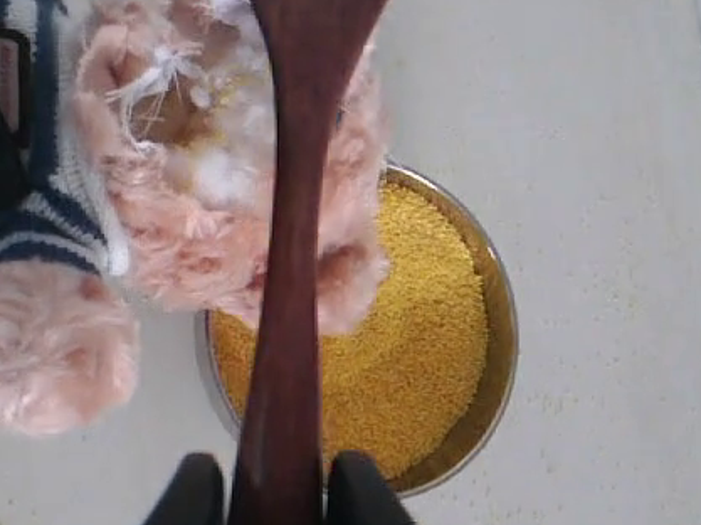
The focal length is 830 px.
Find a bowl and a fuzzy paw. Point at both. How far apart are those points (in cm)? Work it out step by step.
Bowl: at (478, 421), depth ≈ 35.1 cm
Fuzzy paw: at (34, 344), depth ≈ 16.9 cm
Gap in the image plane ≈ 14.1 cm
Depth gap = 35.1 − 16.9 = 18.2 cm
Distance = √(gap in the image plane² + depth gap²) = √(14.1² + 18.2²) = 23.0 cm
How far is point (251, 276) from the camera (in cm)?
24.0
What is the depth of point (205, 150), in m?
0.224
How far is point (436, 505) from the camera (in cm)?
40.2
